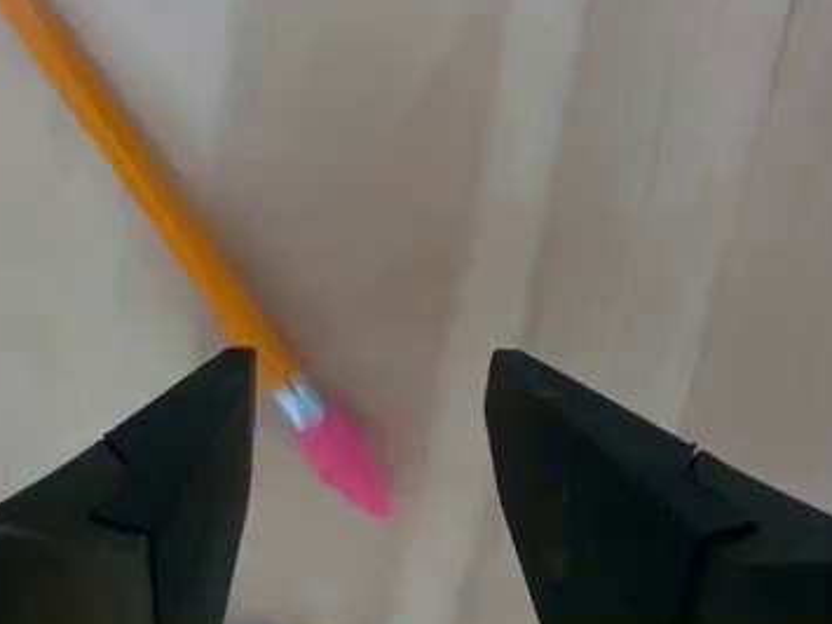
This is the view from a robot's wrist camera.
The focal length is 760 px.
Operator: What left/right and up/down correction puts the orange pencil dead ahead of the jaws? Answer in a sentence.
Robot: Shift 0.6 cm to the left and 2.6 cm down.
Operator: In gripper-forward terms, how far away is the orange pencil from the tips? Tell me briefly.
Robot: 2.7 cm forward.
